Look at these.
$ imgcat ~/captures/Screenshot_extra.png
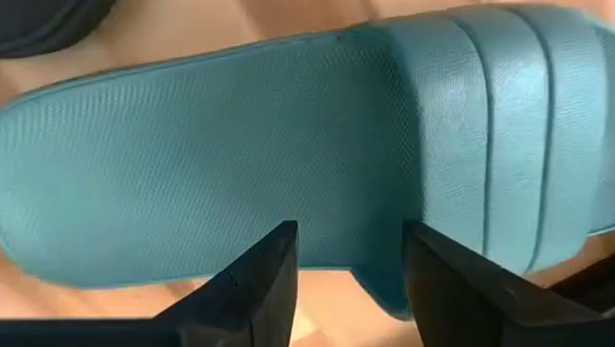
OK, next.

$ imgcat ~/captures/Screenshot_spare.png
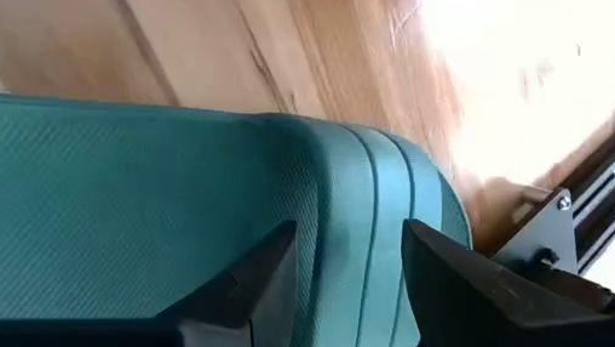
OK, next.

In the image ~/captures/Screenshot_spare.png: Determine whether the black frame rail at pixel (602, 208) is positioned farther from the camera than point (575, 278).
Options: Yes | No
Yes

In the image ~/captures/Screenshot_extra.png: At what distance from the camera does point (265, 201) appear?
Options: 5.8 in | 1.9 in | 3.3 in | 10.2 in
5.8 in

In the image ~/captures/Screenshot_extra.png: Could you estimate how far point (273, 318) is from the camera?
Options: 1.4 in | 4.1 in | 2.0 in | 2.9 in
2.9 in

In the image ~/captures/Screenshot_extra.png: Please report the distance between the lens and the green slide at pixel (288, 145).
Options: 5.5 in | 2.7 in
5.5 in

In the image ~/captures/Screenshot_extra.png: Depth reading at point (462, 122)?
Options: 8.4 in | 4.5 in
4.5 in

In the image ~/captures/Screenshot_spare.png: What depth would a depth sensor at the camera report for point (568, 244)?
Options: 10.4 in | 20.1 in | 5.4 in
10.4 in

